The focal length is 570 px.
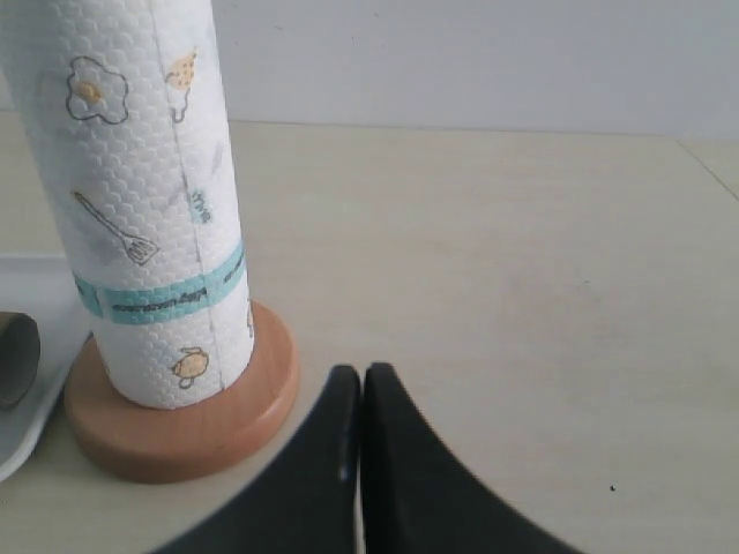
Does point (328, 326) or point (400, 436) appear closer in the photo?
point (400, 436)

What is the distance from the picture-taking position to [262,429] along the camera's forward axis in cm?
30.9

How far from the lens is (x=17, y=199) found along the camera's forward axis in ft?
1.677

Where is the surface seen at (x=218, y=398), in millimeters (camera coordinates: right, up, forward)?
(-81, -79, 310)

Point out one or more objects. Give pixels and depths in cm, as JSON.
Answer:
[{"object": "paper towel roll", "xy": [149, 173], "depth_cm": 21.3}]

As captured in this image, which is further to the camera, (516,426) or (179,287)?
(516,426)

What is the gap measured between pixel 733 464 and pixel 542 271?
180 mm

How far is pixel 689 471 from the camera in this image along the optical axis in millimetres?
303

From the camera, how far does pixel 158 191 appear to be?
21.9 centimetres

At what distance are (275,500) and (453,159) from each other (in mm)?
559

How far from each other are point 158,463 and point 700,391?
1.026 feet

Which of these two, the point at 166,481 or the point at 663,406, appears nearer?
the point at 166,481

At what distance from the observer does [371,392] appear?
0.336ft

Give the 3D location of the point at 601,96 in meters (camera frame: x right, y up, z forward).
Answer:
(0.257, 0.173, 0.633)

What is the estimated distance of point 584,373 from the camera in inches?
14.11

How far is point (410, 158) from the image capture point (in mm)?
603

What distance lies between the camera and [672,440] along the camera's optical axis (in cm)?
32.0
